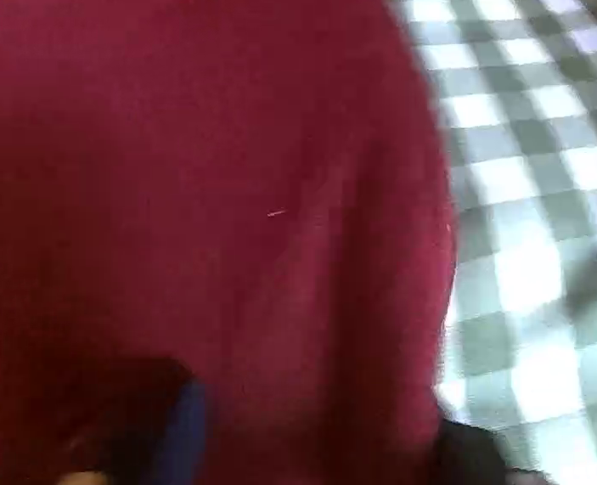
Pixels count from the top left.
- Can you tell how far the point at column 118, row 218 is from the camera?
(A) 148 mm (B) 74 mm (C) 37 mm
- (A)
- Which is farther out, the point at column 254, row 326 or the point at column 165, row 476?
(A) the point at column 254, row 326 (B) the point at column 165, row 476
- (A)
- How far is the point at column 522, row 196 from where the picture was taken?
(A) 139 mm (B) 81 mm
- (A)
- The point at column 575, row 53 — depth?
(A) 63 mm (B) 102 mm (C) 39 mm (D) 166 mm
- (D)
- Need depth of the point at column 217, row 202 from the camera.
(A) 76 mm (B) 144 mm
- (B)
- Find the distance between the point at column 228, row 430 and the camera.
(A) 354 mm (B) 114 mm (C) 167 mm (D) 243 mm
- (B)
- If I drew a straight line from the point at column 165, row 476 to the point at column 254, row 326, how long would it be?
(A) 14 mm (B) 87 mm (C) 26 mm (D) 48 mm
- (D)
